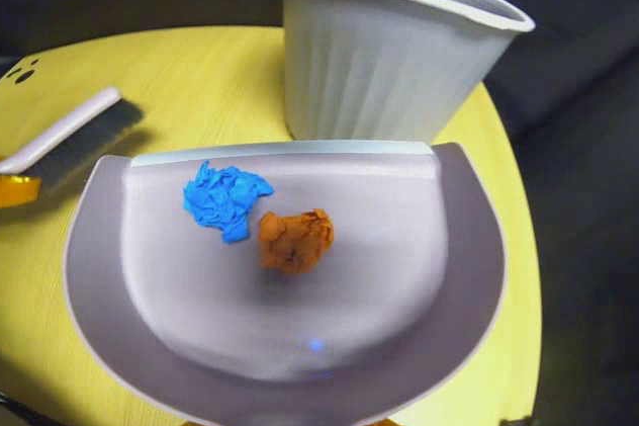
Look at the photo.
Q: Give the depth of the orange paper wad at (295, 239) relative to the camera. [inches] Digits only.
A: 6.5
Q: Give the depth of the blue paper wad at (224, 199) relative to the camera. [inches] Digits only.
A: 6.7
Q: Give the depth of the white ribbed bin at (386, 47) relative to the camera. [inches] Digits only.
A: 6.9
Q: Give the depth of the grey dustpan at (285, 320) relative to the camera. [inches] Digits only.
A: 6.3
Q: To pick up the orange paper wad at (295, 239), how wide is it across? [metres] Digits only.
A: 0.038
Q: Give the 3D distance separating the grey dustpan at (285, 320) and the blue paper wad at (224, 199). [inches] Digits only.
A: 3.1
